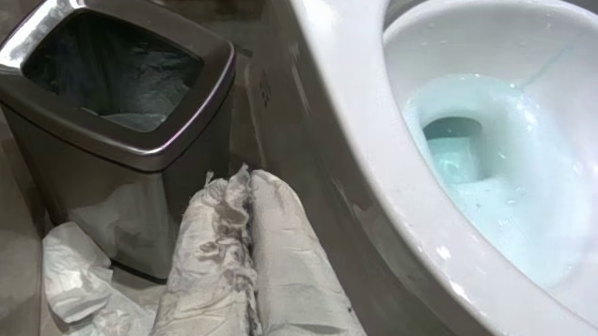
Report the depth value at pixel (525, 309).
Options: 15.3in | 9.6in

15.3in

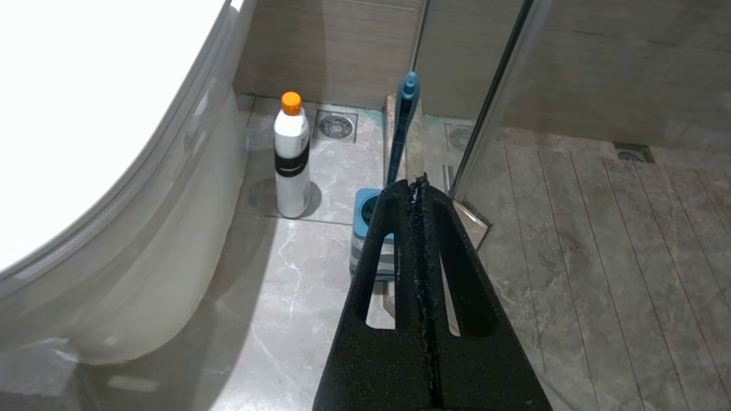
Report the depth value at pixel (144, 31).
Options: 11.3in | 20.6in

20.6in

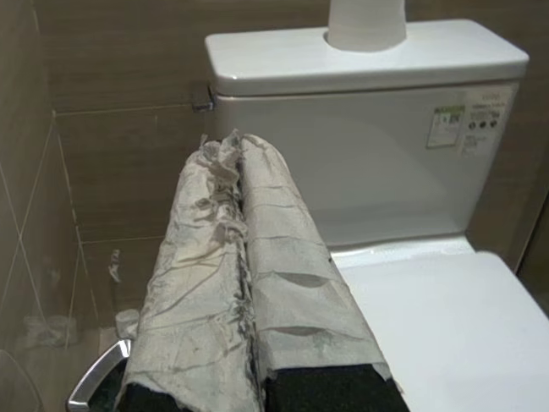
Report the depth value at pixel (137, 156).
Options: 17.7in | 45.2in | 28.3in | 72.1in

45.2in

